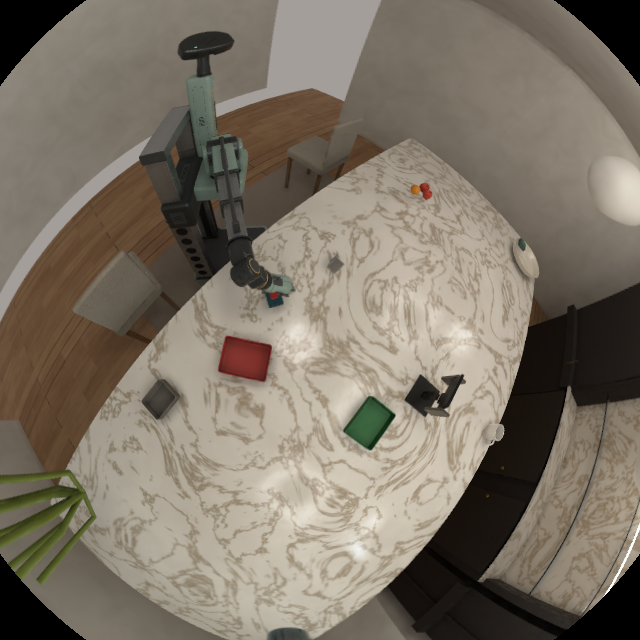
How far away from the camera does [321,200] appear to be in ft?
3.736

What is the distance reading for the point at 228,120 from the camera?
248.7 cm

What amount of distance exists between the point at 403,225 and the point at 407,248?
0.516 ft

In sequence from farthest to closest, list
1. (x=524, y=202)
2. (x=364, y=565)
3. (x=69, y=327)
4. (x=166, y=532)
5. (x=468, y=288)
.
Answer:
(x=524, y=202)
(x=69, y=327)
(x=468, y=288)
(x=364, y=565)
(x=166, y=532)

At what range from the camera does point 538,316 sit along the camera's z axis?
8.778 feet

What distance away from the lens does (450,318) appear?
110.3 cm

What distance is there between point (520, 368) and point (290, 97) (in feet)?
17.972

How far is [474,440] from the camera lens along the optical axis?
37.44 inches

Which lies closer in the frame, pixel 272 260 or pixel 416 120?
pixel 272 260

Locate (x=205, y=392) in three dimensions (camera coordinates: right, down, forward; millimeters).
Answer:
(-427, 271, 794)

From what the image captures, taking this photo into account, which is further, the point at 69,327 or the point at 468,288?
the point at 69,327

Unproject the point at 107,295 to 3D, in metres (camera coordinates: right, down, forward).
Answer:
(-1.063, -0.123, 0.858)

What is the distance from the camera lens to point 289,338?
915 mm

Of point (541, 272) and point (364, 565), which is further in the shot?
point (541, 272)

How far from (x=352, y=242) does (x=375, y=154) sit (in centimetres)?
265.8

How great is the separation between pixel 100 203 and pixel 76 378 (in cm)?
205.2

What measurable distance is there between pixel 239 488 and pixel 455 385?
35.08 inches

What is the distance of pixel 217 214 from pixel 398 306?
190.7 cm

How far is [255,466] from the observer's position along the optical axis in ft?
2.476

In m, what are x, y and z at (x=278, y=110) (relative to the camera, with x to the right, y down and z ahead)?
(-0.663, -3.346, 2.742)

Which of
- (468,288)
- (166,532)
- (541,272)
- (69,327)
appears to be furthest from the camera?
(541,272)

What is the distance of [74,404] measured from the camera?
4.079 feet

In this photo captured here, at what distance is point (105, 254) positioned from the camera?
65.49 inches
